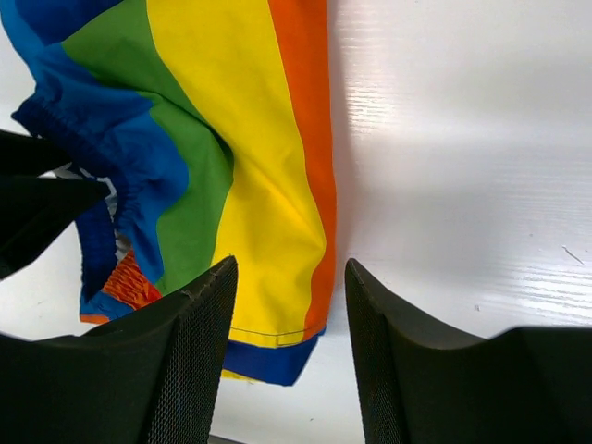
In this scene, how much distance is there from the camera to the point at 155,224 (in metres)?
0.265

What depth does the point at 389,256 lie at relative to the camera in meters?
0.278

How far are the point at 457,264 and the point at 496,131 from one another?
9.6 centimetres

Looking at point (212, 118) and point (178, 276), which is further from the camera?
point (178, 276)

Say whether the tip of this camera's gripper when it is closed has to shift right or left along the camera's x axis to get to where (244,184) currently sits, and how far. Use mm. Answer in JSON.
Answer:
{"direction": "left", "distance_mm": 32}

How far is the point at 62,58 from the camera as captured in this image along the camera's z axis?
0.770 feet

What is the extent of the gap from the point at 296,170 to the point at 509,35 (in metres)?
0.154

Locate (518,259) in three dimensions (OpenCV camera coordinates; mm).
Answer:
(151, 28, 254)

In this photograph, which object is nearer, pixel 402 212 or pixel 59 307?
pixel 402 212

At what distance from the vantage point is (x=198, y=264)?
0.821 feet

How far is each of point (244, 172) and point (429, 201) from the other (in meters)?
0.132

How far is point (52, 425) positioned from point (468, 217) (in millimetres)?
257

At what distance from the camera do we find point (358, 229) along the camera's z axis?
0.915 ft

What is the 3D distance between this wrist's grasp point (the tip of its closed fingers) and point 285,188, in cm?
7.7

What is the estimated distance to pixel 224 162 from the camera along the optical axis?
0.756ft

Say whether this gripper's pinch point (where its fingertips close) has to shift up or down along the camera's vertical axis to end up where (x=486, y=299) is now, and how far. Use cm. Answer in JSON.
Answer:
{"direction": "down", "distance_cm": 4.0}

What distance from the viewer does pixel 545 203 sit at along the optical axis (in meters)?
0.239

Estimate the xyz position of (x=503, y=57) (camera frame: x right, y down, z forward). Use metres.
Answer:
(0.124, -0.100, 0.223)

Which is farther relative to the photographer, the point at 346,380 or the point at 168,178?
the point at 346,380

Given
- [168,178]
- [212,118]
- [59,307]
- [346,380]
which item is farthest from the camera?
[59,307]

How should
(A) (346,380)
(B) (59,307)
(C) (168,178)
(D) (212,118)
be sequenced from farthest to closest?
1. (B) (59,307)
2. (A) (346,380)
3. (C) (168,178)
4. (D) (212,118)

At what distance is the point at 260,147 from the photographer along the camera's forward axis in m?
0.212

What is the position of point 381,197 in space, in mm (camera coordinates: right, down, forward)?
(57, -16, 267)

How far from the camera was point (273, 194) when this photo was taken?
0.222 metres

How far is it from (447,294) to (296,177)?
5.99 inches

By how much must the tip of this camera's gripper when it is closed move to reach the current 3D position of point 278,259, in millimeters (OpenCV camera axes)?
(-10, 6, 76)

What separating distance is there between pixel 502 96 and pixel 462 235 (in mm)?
96
